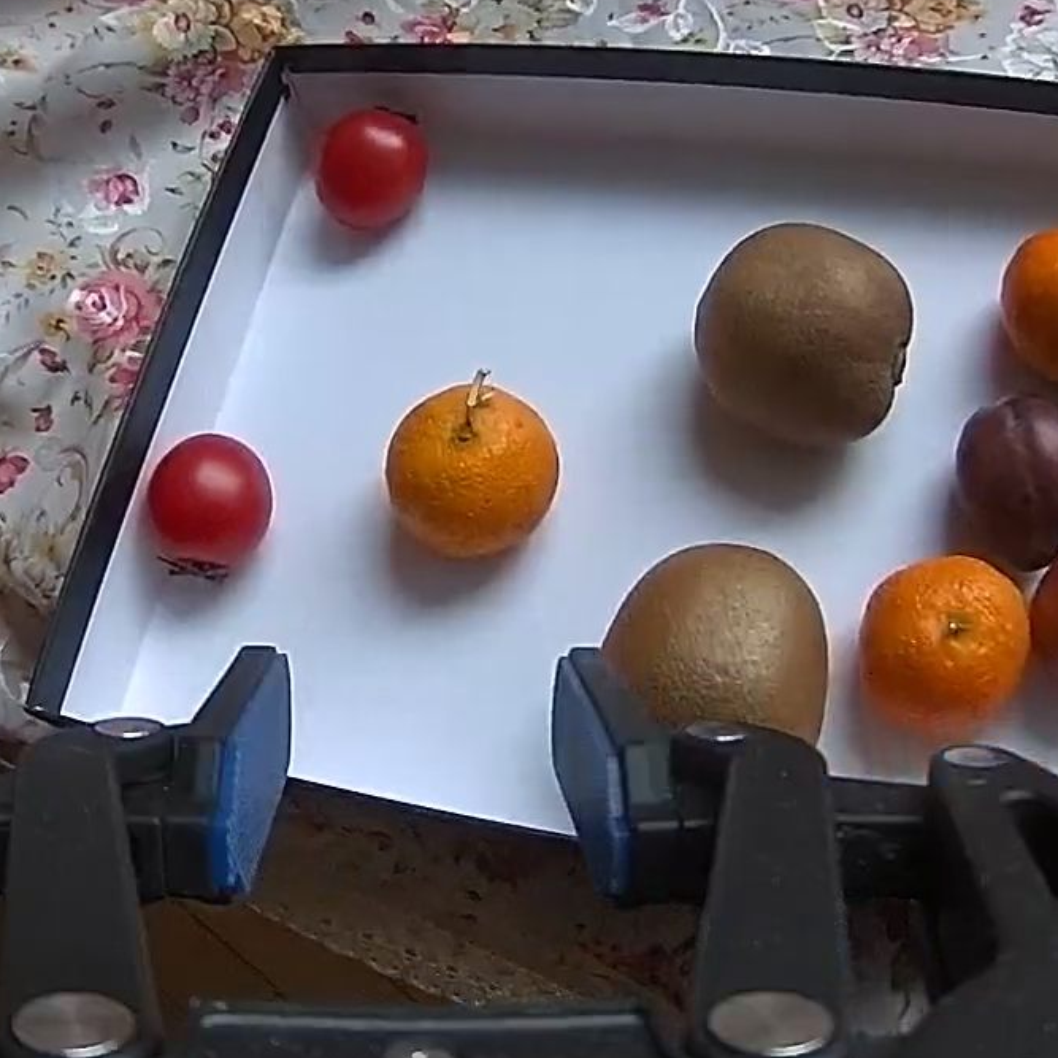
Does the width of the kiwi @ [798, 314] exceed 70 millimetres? No
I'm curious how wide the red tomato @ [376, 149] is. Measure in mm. 32
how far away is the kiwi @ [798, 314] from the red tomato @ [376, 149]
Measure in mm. 136
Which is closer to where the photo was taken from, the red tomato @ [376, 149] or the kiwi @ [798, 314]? kiwi
